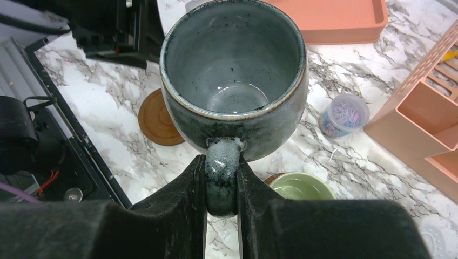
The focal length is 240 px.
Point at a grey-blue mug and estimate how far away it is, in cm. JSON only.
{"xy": [233, 60], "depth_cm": 17.5}
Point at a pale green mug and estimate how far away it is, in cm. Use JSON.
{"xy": [298, 185], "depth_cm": 32.2}
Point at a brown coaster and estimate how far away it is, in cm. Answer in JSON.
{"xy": [157, 128], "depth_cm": 40.1}
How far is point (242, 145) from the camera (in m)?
0.130
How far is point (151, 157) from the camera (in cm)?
39.5
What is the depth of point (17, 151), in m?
0.296
